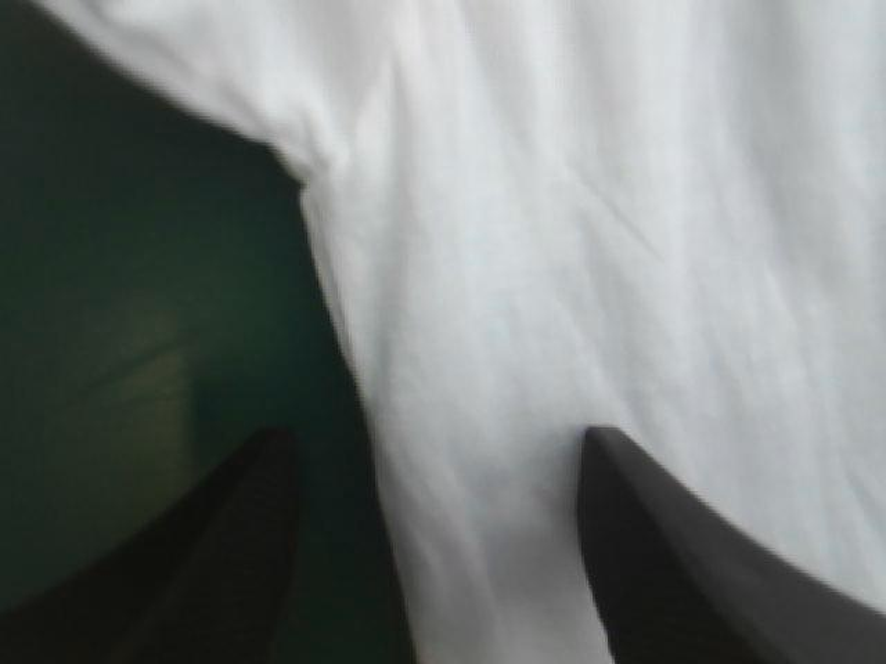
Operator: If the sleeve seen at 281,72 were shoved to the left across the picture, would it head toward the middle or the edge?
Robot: The edge
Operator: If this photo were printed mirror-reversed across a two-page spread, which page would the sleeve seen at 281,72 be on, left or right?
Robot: Right
